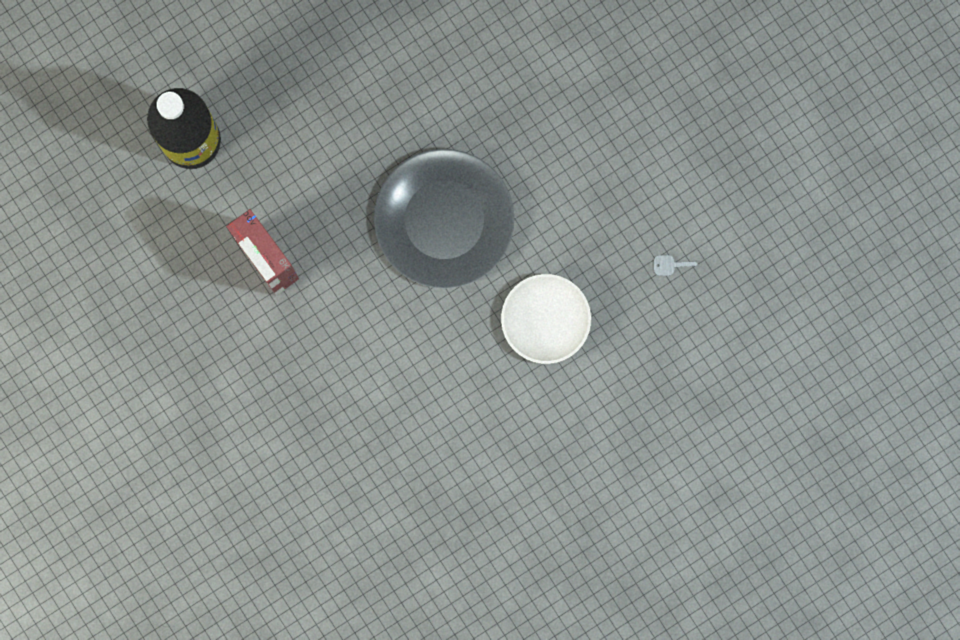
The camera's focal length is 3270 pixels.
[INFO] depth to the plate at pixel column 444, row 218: 4.16 m.
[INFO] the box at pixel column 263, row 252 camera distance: 3.98 m.
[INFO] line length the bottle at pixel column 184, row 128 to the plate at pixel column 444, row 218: 0.39 m.
